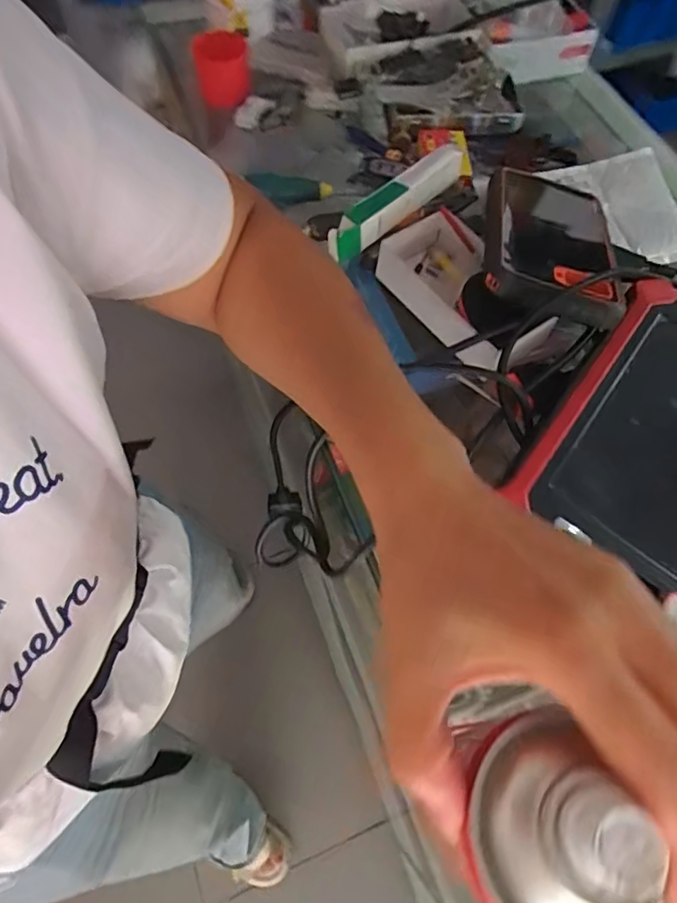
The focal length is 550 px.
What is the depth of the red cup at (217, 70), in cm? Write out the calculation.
Opposite edges: (220, 30), (220, 111)
Real size ≈ 9.9 cm
Apparent size = 111 − 30 = 81 px
Distance from the camera = focal length × real size / apparent size = 550 × 9.9 / 81 = 67.2 cm
